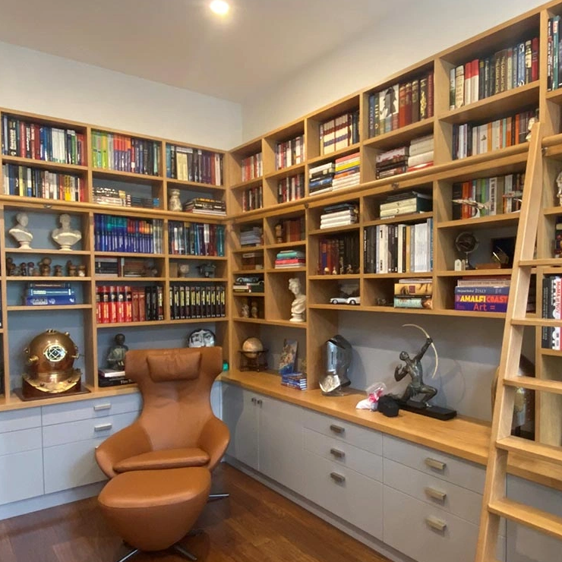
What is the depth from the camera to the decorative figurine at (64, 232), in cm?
347.7
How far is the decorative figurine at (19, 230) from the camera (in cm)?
328.7
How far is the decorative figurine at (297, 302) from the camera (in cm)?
348.2
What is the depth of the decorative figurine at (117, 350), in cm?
362.5
